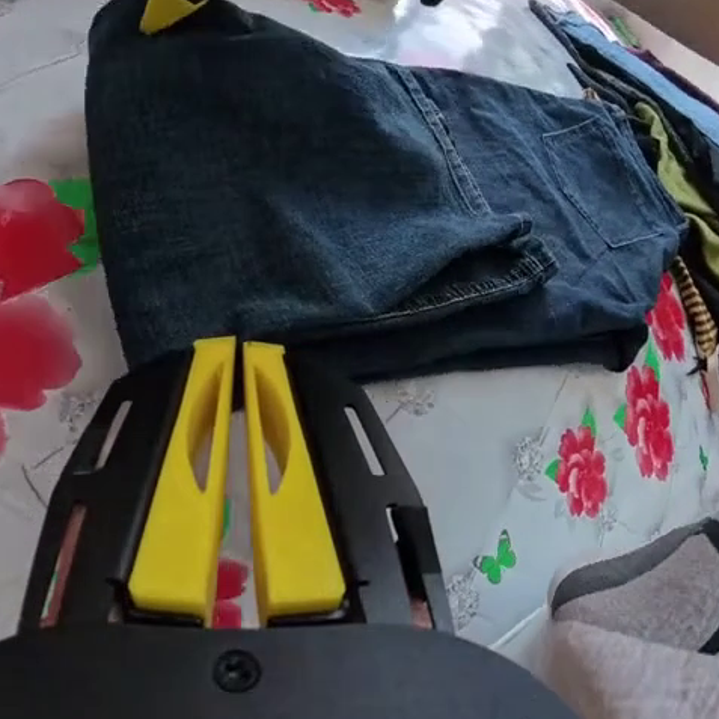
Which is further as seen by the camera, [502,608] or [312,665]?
[502,608]

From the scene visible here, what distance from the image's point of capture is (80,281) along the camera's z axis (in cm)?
18.1

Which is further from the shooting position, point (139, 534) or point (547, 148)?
point (547, 148)

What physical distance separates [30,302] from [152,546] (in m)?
0.175

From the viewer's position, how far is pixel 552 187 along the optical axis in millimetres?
416

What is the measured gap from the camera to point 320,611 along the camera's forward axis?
0.064 meters

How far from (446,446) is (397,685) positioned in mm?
231

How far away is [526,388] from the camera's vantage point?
1.080 feet

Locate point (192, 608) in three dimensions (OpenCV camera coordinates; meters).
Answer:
(-0.024, 0.040, 0.057)

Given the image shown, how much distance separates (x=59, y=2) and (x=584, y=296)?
0.510 metres

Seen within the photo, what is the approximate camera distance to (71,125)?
196mm

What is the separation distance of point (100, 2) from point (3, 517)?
401 mm

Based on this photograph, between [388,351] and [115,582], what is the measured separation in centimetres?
20.7

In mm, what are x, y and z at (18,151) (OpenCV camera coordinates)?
(-194, -126, 175)

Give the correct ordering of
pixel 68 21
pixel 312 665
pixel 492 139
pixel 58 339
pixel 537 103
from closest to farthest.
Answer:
pixel 312 665 → pixel 58 339 → pixel 68 21 → pixel 492 139 → pixel 537 103

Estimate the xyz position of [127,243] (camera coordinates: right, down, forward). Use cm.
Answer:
(-10.9, -5.6, 17.5)

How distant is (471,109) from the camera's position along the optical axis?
1.310 feet

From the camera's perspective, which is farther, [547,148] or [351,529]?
[547,148]

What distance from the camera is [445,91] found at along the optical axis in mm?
389

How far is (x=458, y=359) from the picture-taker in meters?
0.299

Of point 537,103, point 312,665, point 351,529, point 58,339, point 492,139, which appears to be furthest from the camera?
point 537,103

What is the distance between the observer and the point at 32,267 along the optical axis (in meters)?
0.169

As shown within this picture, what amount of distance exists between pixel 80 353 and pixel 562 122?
594mm
